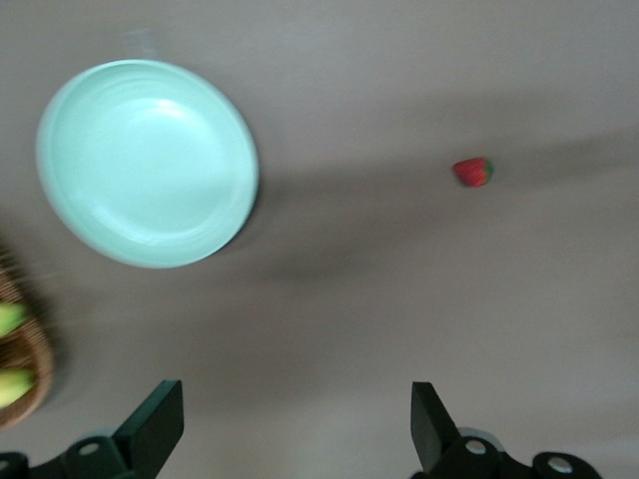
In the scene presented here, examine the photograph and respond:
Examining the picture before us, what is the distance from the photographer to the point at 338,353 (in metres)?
0.48

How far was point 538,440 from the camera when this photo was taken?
0.55 m

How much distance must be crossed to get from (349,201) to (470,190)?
13.5 centimetres

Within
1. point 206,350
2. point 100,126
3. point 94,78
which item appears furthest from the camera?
point 206,350

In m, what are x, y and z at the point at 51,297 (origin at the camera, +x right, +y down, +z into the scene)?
(-0.305, 0.061, 0.431)

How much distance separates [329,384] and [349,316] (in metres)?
0.10

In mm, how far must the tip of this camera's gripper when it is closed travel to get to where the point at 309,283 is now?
284

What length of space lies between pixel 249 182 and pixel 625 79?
0.41 m

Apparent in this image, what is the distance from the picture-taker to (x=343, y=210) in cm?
42.3

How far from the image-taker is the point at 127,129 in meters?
0.38

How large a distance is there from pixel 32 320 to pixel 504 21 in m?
0.58

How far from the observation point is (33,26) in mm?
349

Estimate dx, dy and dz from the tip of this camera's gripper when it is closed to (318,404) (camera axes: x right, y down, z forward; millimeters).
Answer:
(4, 148, 340)

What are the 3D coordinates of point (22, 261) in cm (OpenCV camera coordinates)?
(-32.5, 2.0, 41.5)

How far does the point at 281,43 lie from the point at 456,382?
1.495 ft

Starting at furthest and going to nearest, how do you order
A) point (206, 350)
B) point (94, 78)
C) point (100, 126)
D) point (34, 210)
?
point (206, 350)
point (34, 210)
point (100, 126)
point (94, 78)

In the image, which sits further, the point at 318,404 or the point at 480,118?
the point at 318,404

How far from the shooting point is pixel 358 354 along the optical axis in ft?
1.58

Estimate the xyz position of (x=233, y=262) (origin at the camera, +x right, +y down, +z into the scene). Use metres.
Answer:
(-0.100, 0.021, 0.433)

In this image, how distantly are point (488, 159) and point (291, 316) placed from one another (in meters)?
0.28

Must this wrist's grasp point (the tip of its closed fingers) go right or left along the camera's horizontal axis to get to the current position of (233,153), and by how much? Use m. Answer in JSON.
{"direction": "left", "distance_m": 0.079}

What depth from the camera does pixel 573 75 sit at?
397 millimetres

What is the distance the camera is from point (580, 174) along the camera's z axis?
43.3 centimetres

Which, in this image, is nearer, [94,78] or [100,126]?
[94,78]

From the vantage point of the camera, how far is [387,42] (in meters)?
0.38

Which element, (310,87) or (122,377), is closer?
(310,87)

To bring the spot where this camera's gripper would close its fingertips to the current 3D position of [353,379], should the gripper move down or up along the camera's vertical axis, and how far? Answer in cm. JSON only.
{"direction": "down", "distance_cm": 11.2}
